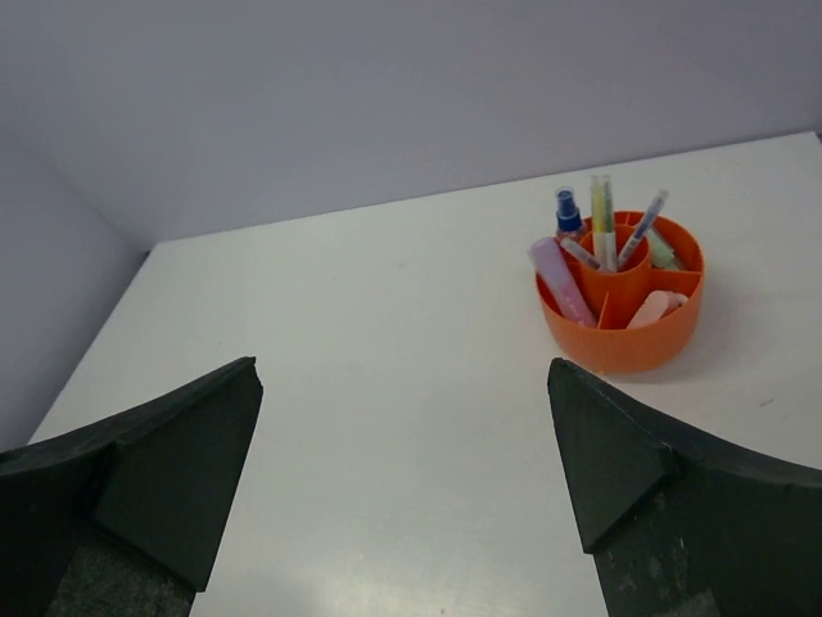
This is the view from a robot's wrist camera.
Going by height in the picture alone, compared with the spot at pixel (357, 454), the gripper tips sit higher.
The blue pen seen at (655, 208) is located 35.1 cm from the end effector's fingertips.
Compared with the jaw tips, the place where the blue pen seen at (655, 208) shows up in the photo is higher.
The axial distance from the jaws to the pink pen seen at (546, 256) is 25.0 cm.
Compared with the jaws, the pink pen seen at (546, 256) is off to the right.
